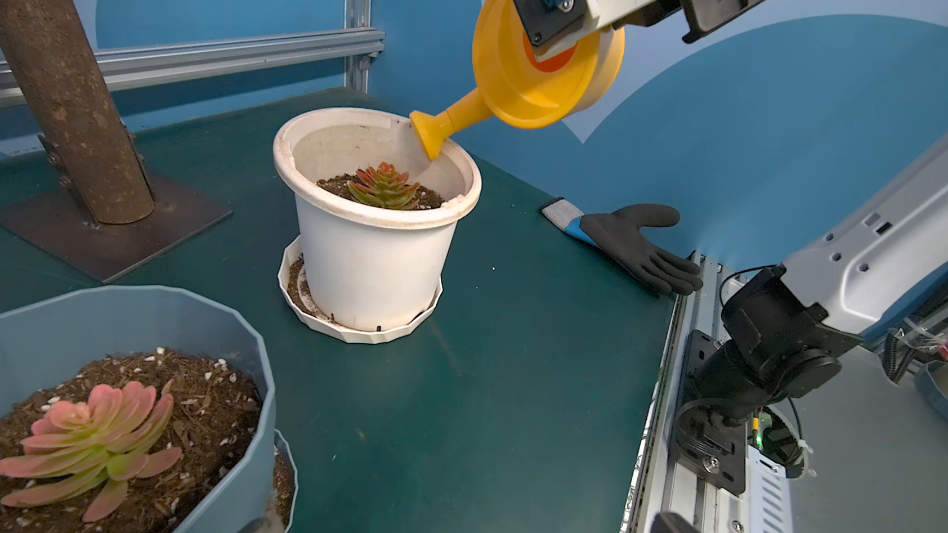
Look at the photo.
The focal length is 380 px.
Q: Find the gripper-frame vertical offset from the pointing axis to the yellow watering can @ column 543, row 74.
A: Go 105 mm up.
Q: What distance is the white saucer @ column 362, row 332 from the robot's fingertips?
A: Looks like 268 mm.
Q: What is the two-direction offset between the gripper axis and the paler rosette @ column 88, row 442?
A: It's 168 mm left and 36 mm down in the gripper's frame.
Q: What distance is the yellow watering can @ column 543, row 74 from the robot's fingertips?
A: Looks like 273 mm.
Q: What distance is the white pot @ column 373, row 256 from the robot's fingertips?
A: Looks like 227 mm.
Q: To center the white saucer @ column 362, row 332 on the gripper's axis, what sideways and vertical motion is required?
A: The sideways and vertical offset from the gripper's axis to the white saucer @ column 362, row 332 is 96 mm left and 86 mm down.
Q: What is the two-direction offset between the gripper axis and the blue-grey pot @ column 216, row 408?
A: In the end effector's frame, pointing the fingers straight at the blue-grey pot @ column 216, row 408 calls for a shift of 137 mm left and 50 mm down.
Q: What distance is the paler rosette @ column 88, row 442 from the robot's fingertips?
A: Looks like 182 mm.
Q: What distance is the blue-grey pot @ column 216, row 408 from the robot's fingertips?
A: Looks like 176 mm.
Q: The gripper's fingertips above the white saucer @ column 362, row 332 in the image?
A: No.
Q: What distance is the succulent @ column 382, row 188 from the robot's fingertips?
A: Looks like 274 mm.
